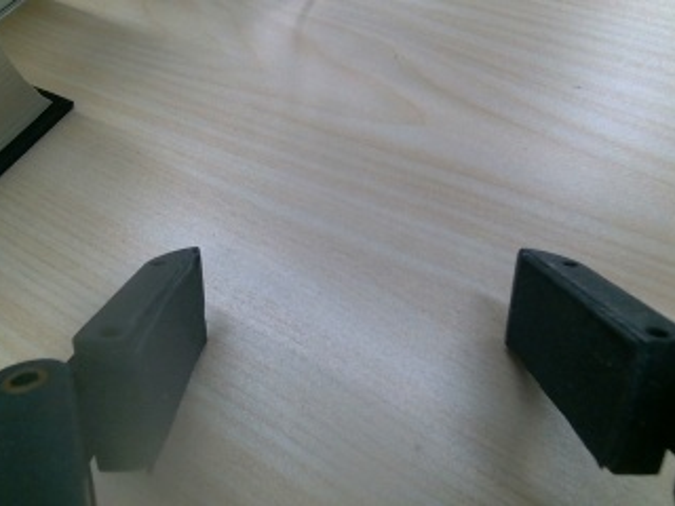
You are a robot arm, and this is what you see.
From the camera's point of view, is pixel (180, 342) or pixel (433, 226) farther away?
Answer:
Pixel (433, 226).
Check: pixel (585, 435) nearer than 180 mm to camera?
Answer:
Yes.
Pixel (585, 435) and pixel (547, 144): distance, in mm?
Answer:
92 mm.
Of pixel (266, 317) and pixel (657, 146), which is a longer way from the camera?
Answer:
Pixel (657, 146).
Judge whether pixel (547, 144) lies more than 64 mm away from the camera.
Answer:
Yes.
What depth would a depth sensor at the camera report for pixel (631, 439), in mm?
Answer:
65 mm.
